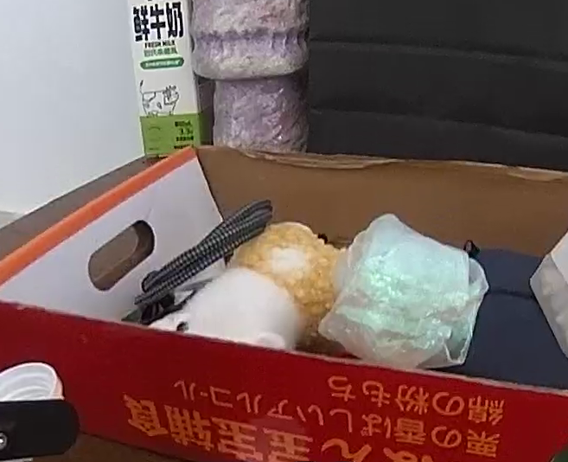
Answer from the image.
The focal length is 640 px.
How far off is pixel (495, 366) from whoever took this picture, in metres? 0.258 metres.
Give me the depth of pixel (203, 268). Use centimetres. 30.7 centimetres.
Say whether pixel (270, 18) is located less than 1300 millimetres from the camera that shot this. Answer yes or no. Yes.
